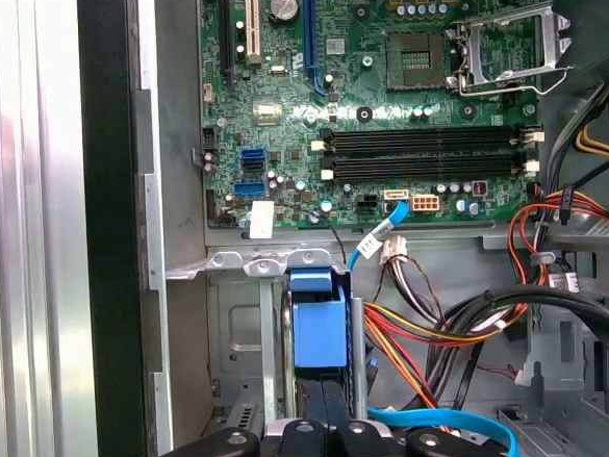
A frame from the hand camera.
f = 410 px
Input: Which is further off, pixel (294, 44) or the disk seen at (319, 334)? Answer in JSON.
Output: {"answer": "pixel (294, 44)"}
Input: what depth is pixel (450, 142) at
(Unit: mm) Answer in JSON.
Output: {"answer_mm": 299}
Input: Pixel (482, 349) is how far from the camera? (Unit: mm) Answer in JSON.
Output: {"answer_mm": 318}
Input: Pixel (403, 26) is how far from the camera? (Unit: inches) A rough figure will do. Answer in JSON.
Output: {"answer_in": 12}
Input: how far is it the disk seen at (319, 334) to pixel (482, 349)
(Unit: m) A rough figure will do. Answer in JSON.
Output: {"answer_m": 0.21}
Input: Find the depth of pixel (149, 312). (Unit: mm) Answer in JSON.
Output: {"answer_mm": 155}
